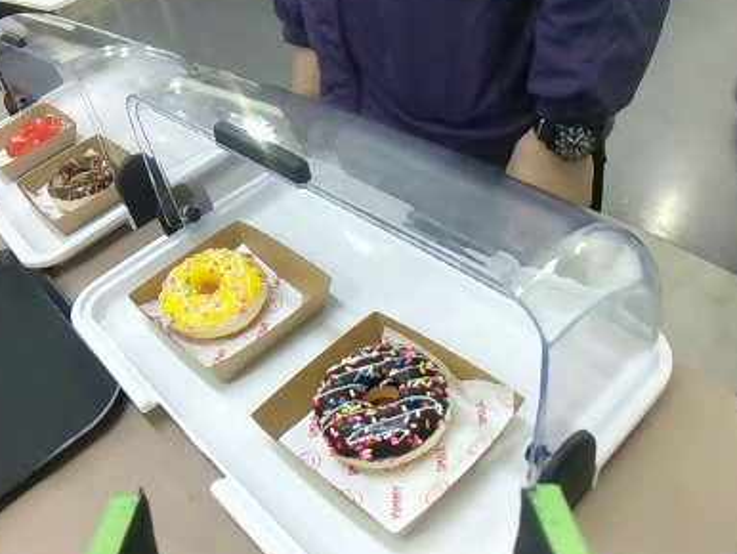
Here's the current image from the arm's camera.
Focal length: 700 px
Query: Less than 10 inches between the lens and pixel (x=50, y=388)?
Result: No.
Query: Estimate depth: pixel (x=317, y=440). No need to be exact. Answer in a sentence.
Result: Pixel (x=317, y=440) is at a depth of 18 inches.
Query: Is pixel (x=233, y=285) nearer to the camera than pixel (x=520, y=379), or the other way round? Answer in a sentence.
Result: Weighing pixel (x=520, y=379) against pixel (x=233, y=285) for camera distance, the nearer is pixel (x=520, y=379).
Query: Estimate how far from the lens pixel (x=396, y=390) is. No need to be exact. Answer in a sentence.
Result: Measured from the camera, pixel (x=396, y=390) is 18 inches away.
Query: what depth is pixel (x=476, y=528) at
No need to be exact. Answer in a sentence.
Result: Seen from the camera, pixel (x=476, y=528) lies at a depth of 16 inches.
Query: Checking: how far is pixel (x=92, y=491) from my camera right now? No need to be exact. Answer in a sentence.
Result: Pixel (x=92, y=491) sits 19 inches from the camera.
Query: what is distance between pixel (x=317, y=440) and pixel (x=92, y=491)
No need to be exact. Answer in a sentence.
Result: The direct distance between pixel (x=317, y=440) and pixel (x=92, y=491) works out to 7 inches.
